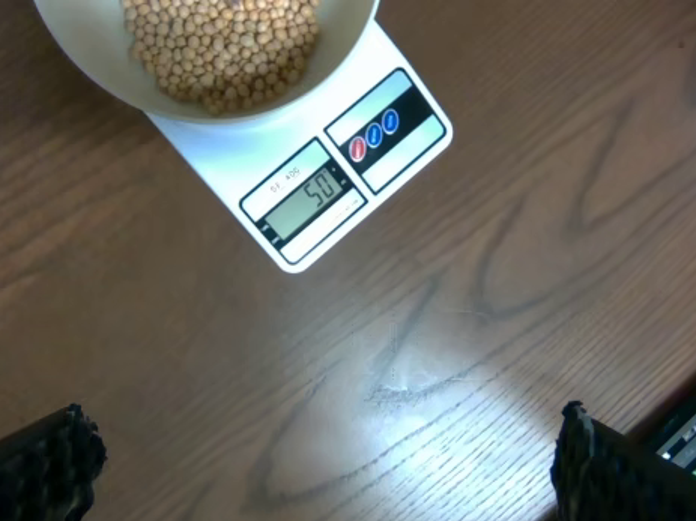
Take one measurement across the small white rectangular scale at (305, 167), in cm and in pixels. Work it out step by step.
Actual size ≈ 15.0 cm
Opposite edges: (221, 199), (395, 49)
Size in the image = √((395 - 221)² + (199 - 49)²) = 230 px
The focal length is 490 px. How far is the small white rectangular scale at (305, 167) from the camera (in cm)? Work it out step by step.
Distance = focal length × actual size / size in the image = 490 × 15.0 / 230 = 32.0 cm
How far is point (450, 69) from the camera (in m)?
0.344
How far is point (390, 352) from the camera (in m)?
0.347
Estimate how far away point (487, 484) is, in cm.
35.9
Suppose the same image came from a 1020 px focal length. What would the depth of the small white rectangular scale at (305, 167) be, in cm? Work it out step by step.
Distance = focal length × actual size / size in the image = 1020 × 15.0 / 230 = 66.5 cm
